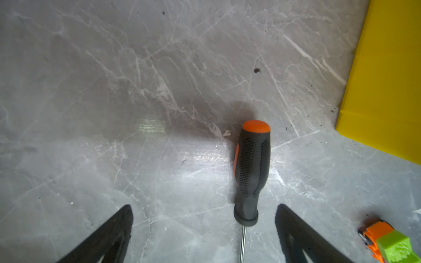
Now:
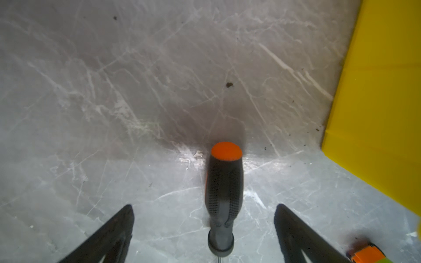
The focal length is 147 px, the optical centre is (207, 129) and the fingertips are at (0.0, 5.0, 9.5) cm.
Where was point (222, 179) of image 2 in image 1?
[254, 150]
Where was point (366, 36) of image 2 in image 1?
[376, 27]
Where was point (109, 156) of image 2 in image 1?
[148, 135]
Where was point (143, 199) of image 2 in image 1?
[175, 177]
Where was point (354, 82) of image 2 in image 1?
[366, 66]
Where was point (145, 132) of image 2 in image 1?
[181, 113]
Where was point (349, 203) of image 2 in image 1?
[360, 180]
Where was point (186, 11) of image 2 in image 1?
[224, 8]
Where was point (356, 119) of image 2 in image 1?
[369, 97]
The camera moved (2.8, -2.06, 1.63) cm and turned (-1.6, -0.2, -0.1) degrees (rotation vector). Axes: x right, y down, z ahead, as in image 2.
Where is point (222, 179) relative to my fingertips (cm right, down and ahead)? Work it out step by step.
Match in image 1: (254, 150)
Lens distortion: small
Corrected for the turn = (254, 150) rotated by (1.6, 0.2, 0.1) degrees = (254, 146)
Disparity in y = 146 - 179 = -33 px
Pixels from centre = 146 - 129 = 17 px
Depth = (focal length * move down - pixels from centre * move ahead) / disparity = (147 * (-2.06) - 17 * 1.63) / (-33) = (-302.82 - 27.71) / (-33) = -330.53 / (-33) = 10.0 cm
Right of the camera ~ 1.0 cm
Down from the camera ~ 3.2 cm
From the fingertips = (right, down, depth) - fingertips = (1.0, 3.2, 10.0) - (0.0, 5.0, 9.5) = (1.0, -1.8, 0.5) cm
Between the fingers? maybe
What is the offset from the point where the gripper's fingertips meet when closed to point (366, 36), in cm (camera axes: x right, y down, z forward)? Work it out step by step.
Match in image 1: (376, 27)
Lens distortion: small, but non-square pixels can throw off triangulation
Depth ~ 9.3 cm
Right of the camera ~ 10.0 cm
Down from the camera ~ -5.5 cm
From the fingertips = (right, down, depth) - fingertips = (10.0, -5.5, 9.3) - (0.0, 5.0, 9.5) = (10.0, -10.5, -0.2) cm
Between the fingers? no
